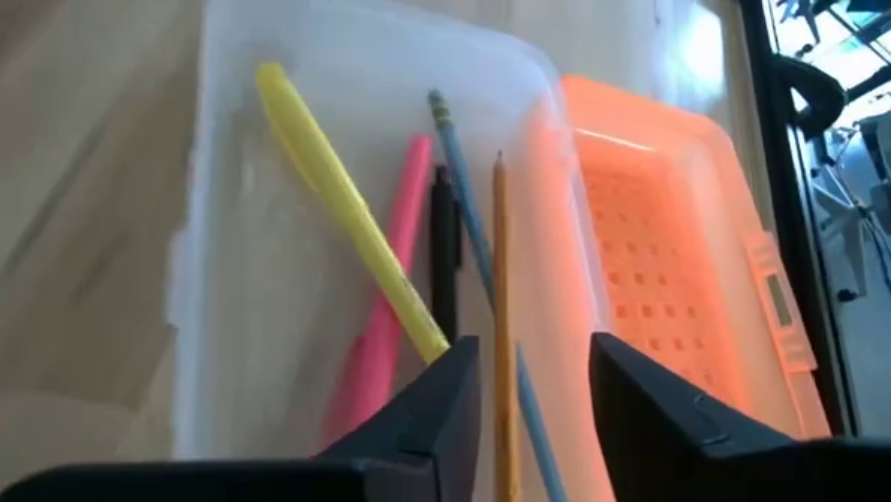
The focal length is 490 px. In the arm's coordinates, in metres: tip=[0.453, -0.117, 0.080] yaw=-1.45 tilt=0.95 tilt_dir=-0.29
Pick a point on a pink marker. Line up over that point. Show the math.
Pink marker: at (363, 394)
Going straight down, the gripper lands at: (412, 412)
Gap right in the image ≈ -0.020 m
Gap up in the image ≈ 0.001 m
Image right, in the arm's axes = (cos(yaw), sin(yaw)) = (cos(-1.45), sin(-1.45)) = (0.121, -0.993)
Image up, in the arm's axes = (-sin(yaw), cos(yaw)) = (0.993, 0.121)
Move = gap right × image right + gap up × image up = -0.020 × (0.121, -0.993) + 0.001 × (0.993, 0.121) = (-0.001, 0.020) m
New position = tip + move = (0.453, -0.117) + (-0.001, 0.020) = (0.452, -0.097) m
Distance to move = √((-0.001)² + 0.020²) = 0.02002 m
Lined up already (within 0.02 m)? 0.02002 ≥ 0.02, so no
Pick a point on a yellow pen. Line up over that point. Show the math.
Yellow pen: at (292, 122)
Going straight down, the gripper lands at: (412, 412)
Gap right in the image ≈ -0.059 m
Gap up in the image ≈ 0.087 m
Image right, in the arm's axes = (cos(yaw), sin(yaw)) = (cos(-1.45), sin(-1.45)) = (0.121, -0.993)
Image up, in the arm's axes = (-sin(yaw), cos(yaw)) = (0.993, 0.121)
Move = gap right × image right + gap up × image up = -0.059 × (0.121, -0.993) + 0.087 × (0.993, 0.121) = (0.079, 0.069) m
New position = tip + move = (0.453, -0.117) + (0.079, 0.069) = (0.532, -0.048) m
Distance to move = √(0.079² + 0.069²) = 0.105 m
Lined up already (within 0.02 m)? 0.105 ≥ 0.02, so no
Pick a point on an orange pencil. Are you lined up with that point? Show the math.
Orange pencil: at (505, 366)
Going straight down, the gripper lands at: (412, 412)
Gap right in the image ≈ 0.033 m
Gap up in the image ≈ 0.019 m
Image right, in the arm's axes = (cos(yaw), sin(yaw)) = (cos(-1.45), sin(-1.45)) = (0.121, -0.993)
Image up, in the arm's axes = (-sin(yaw), cos(yaw)) = (0.993, 0.121)
Move = gap right × image right + gap up × image up = 0.033 × (0.121, -0.993) + 0.019 × (0.993, 0.121) = (0.023, -0.030) m
New position = tip + move = (0.453, -0.117) + (0.023, -0.030) = (0.476, -0.147) m
Distance to move = √(0.023² + (-0.030)²) = 0.038 m
Lined up (within 0.02 m)? 0.038 ≥ 0.02, so no
